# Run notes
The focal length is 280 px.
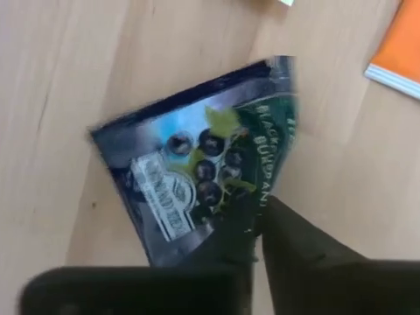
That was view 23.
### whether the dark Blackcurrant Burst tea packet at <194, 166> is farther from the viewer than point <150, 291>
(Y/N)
Y

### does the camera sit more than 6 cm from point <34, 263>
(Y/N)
Y

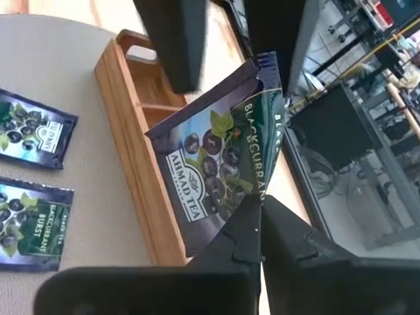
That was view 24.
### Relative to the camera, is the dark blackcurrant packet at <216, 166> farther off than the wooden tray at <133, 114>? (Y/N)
N

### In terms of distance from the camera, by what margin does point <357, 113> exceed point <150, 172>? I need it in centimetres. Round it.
About 187 cm.

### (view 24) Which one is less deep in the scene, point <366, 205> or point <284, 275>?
Going with point <284, 275>.

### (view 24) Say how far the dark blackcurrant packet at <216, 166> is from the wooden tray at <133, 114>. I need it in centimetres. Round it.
Around 18 cm, point to point.

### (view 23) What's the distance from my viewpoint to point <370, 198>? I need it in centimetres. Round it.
The camera is 10 cm from point <370, 198>.

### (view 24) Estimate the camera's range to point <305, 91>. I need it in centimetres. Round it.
I'd estimate 296 cm.

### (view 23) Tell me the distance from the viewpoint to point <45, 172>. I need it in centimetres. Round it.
The camera is 10 cm from point <45, 172>.

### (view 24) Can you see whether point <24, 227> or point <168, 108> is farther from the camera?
Point <168, 108>, I'd say.

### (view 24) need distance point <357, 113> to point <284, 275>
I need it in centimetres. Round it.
It's about 238 cm.

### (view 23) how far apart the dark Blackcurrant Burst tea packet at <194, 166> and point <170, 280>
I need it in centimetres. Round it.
About 6 cm.

